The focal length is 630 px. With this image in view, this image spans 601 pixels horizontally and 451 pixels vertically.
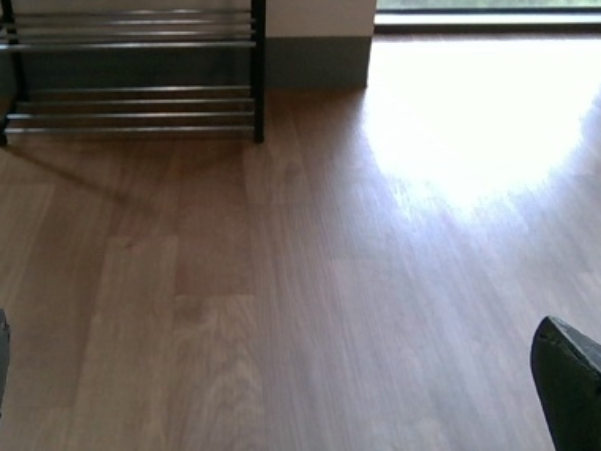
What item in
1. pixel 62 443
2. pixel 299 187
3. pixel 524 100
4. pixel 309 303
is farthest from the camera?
pixel 524 100

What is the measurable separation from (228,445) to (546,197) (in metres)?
0.703

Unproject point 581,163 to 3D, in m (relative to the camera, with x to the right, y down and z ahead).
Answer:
(0.505, -0.114, 1.206)

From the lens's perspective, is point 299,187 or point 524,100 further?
point 524,100

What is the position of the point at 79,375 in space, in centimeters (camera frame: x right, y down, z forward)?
(-25.5, 17.4, 71.2)

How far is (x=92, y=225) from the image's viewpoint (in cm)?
94.2

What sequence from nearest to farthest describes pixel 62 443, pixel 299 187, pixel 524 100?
pixel 62 443
pixel 299 187
pixel 524 100

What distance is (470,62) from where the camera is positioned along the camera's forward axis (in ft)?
5.269

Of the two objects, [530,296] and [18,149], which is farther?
[18,149]

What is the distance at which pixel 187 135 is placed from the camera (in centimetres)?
120.5

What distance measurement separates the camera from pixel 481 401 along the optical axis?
0.738 m

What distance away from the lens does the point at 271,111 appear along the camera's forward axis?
1.316m

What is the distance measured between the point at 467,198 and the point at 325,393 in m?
0.488

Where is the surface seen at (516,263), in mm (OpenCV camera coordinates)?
(303, 52, 942)

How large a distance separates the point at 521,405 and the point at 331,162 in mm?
551

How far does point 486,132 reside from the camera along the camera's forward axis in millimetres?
1291

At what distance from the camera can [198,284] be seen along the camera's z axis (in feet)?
2.802

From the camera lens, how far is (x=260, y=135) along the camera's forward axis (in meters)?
1.192

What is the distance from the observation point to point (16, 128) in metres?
1.181

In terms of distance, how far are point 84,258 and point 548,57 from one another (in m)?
1.309

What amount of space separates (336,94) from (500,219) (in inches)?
20.80

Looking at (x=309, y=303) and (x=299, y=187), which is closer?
(x=309, y=303)

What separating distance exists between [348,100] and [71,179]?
24.84 inches
